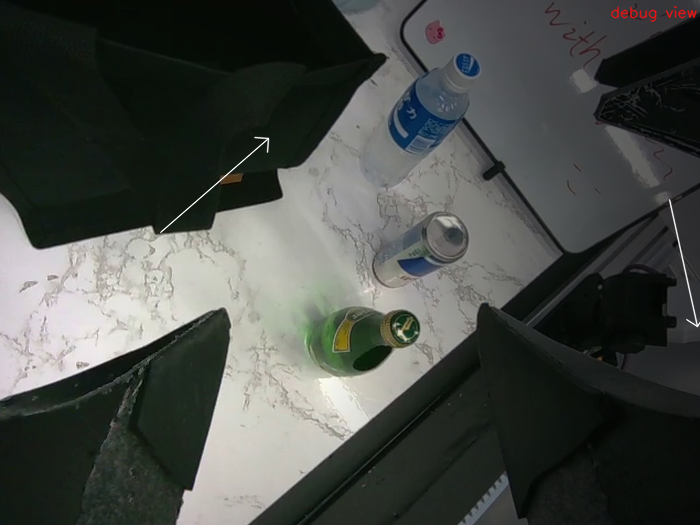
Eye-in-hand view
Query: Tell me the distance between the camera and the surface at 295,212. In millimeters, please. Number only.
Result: 519
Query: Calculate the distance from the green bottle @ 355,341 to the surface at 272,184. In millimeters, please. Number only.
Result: 234
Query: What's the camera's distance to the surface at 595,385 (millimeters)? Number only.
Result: 80
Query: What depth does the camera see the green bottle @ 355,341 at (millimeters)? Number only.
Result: 368
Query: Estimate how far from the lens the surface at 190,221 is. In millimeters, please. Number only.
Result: 300
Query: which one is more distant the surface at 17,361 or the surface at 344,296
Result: surface at 344,296
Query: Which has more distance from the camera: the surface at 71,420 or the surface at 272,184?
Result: surface at 272,184
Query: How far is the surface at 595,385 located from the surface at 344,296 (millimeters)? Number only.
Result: 435
